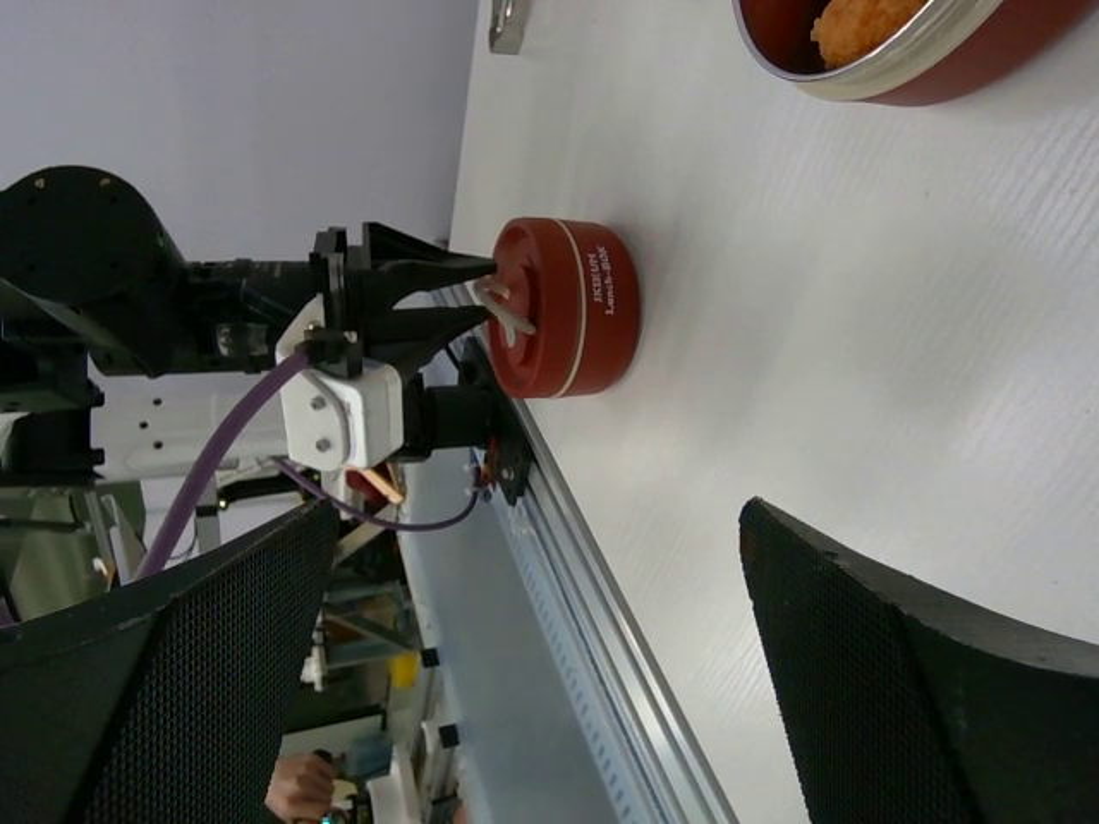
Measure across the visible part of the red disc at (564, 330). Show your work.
True size ≈ 10.7 cm
Edge pixels: (564, 222), (564, 395)
Size in the image = 395 − 222 = 173 px
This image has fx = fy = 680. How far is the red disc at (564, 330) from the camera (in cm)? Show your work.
Depth = focal length × true size / size in the image = 680 × 10.7 / 173 = 42.1 cm
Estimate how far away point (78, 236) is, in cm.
24.9
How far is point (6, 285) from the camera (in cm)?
25.7
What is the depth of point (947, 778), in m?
0.073
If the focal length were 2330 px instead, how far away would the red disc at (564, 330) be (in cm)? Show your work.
Depth = focal length × true size / size in the image = 2330 × 10.7 / 173 = 144.1 cm
